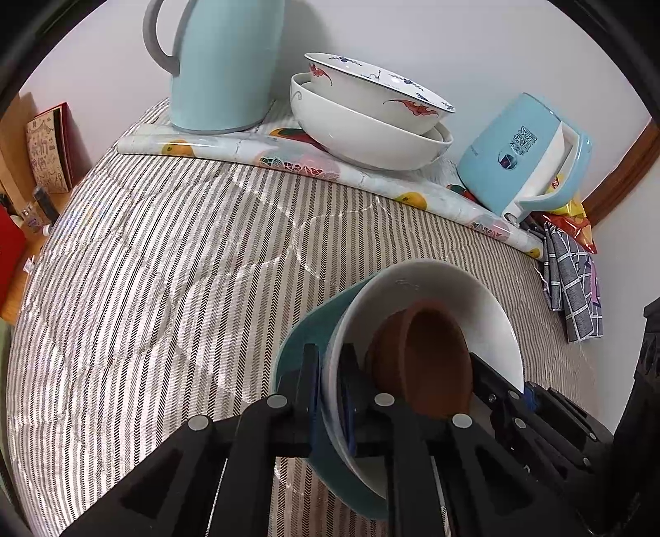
<question>what is distance of the spot at (283,327) to the camera
Report lengths in centimeters.</question>
<answer>~16.6 centimeters</answer>
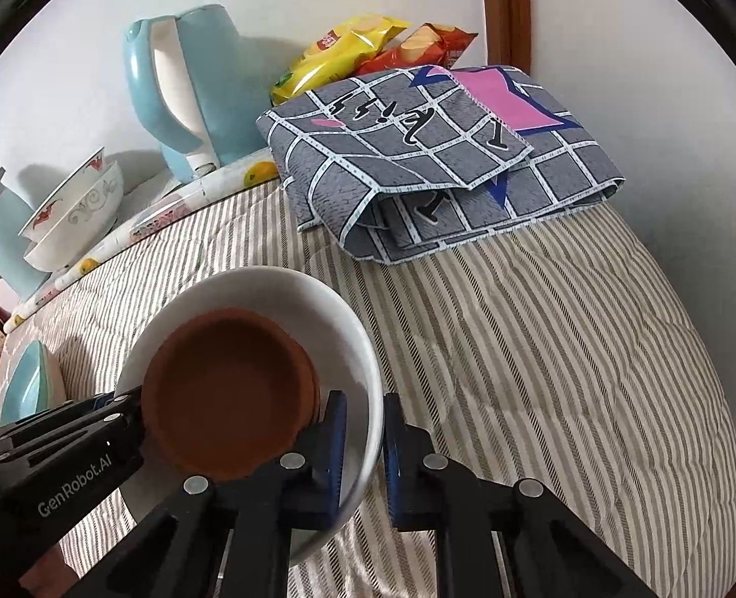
<question>what is distance of the spot at (587,241) to the camera
Report lengths in centimeters.</question>
<answer>~18.9 centimeters</answer>
